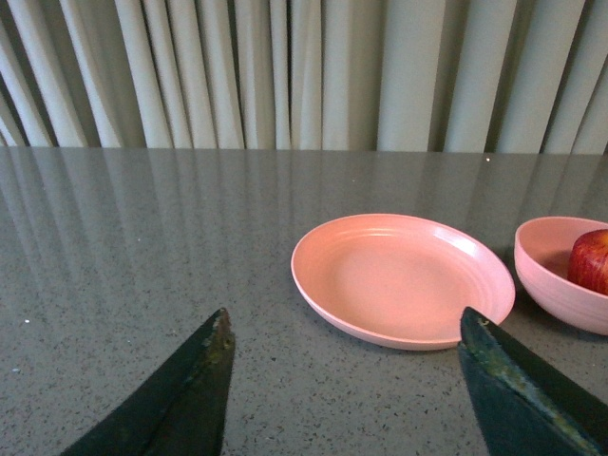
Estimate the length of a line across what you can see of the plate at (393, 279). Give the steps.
Actual size ≈ 18.2 cm
Opposite edges: (291, 262), (513, 302)
Size in pixels = √((513 - 291)² + (302 - 262)²) = 226 px
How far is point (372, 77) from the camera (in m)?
0.678
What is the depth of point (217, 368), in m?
0.084
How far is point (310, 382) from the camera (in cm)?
26.0
